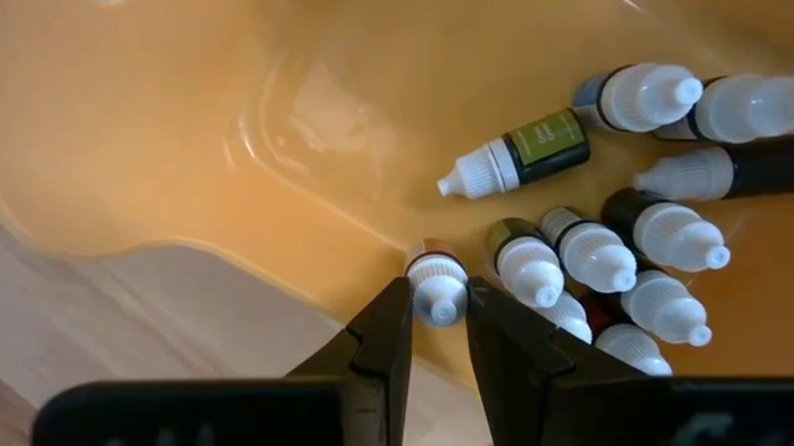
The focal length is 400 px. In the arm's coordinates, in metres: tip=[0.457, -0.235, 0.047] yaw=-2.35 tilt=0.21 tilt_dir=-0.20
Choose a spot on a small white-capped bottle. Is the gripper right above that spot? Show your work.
Small white-capped bottle: pixel (437, 288)
Spot straight below the gripper: (442, 292)
Gap right in the image ≈ -0.001 m
Gap up in the image ≈ 0.004 m
Image right, in the arm's axes = (cos(yaw), sin(yaw)) = (cos(-2.35), sin(-2.35)) = (-0.703, -0.711)
Image up, in the arm's axes = (-sin(yaw), cos(yaw)) = (0.711, -0.703)
Move = gap right × image right + gap up × image up = -0.001 × (-0.703, -0.711) + 0.004 × (0.711, -0.703) = (0.004, -0.002) m
Target = tip + move = (0.457, -0.235) + (0.004, -0.002) = (0.461, -0.237) m
Length of the move = √(0.004² + (-0.002)²) = 0.004 m
Lined up (within 0.02 m)? 0.004 < 0.02, so yes
